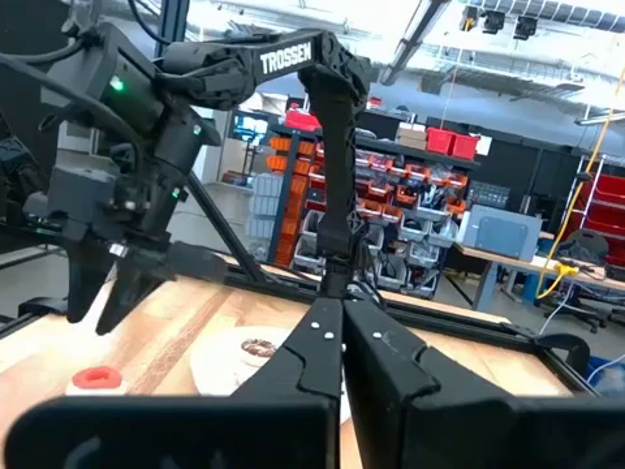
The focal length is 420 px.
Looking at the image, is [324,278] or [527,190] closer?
[324,278]

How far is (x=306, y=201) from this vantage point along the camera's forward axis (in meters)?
2.707

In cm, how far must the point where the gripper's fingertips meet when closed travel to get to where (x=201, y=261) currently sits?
23.1

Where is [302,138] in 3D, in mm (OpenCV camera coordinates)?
(-64, -607, 2685)

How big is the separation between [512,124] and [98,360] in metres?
5.112

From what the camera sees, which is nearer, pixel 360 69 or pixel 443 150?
pixel 360 69

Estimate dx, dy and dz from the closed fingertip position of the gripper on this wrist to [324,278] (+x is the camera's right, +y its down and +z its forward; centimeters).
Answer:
(1.4, 5.9, 64.3)

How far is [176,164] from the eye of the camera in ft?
1.174

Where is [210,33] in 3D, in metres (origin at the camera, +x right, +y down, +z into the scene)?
(-1.152, -2.261, 4.696)

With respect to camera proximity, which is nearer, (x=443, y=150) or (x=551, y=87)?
(x=443, y=150)

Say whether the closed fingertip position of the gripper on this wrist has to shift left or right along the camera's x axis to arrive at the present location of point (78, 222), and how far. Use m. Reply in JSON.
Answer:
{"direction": "left", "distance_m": 0.184}

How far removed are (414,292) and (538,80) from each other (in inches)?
135.52

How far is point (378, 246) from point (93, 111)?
7.185ft

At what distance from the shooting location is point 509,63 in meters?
4.515

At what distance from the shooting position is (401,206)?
2.404 m

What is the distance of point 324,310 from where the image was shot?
93mm

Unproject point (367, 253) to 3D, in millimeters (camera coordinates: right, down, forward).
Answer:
(99, 34, 762)

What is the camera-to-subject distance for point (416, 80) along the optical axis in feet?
15.968

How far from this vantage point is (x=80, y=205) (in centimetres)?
30.2

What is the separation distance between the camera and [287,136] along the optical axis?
2.835 metres

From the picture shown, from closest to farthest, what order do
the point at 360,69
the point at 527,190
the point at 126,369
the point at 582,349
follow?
the point at 126,369
the point at 360,69
the point at 582,349
the point at 527,190

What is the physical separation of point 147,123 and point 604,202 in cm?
416.9

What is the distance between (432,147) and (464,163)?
0.613 ft

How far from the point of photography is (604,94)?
4518mm

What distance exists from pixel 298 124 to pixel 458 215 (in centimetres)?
114.5

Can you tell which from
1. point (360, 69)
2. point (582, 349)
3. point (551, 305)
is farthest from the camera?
point (551, 305)

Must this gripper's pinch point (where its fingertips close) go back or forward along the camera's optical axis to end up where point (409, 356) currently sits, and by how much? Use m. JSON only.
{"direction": "back", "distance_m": 0.038}
